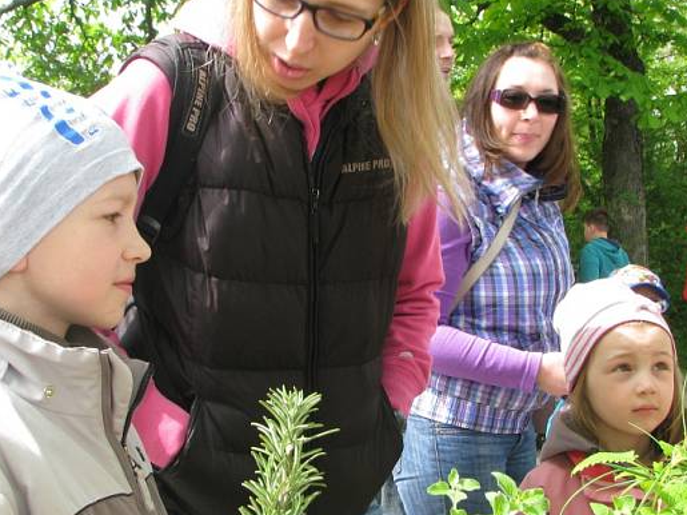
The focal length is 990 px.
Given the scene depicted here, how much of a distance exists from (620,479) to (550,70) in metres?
1.50

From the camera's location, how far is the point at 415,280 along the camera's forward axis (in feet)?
7.47

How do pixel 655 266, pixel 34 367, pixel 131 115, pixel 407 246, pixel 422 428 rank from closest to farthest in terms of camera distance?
1. pixel 34 367
2. pixel 131 115
3. pixel 407 246
4. pixel 422 428
5. pixel 655 266

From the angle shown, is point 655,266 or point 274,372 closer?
point 274,372

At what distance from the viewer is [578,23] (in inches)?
391

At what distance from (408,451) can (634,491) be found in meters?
0.94

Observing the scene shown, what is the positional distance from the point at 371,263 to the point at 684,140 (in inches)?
575

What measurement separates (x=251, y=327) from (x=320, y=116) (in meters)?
0.45

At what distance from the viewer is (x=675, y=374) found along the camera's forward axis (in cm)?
241

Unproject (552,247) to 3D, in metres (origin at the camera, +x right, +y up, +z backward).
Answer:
(0.59, 0.03, -2.80)

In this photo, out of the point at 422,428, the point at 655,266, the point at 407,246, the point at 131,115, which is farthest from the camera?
the point at 655,266

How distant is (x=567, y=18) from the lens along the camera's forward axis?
33.0ft

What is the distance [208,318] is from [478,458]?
118 centimetres

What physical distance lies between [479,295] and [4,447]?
5.48ft

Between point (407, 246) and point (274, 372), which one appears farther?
point (407, 246)

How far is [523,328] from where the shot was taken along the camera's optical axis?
270cm

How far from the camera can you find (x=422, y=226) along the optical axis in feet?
7.34

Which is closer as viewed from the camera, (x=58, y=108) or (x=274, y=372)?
(x=58, y=108)

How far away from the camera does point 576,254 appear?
46.6ft

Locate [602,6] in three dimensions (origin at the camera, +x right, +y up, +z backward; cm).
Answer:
(254, 246, -974)

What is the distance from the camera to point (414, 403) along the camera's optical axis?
280cm

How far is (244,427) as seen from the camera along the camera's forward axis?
1781mm

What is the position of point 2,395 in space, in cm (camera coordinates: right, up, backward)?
(-44, -18, -128)
